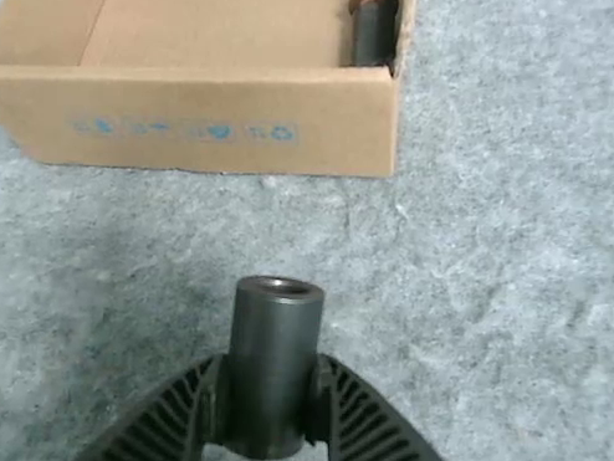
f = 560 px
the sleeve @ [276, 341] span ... 4 cm
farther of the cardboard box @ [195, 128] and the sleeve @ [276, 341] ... The cardboard box
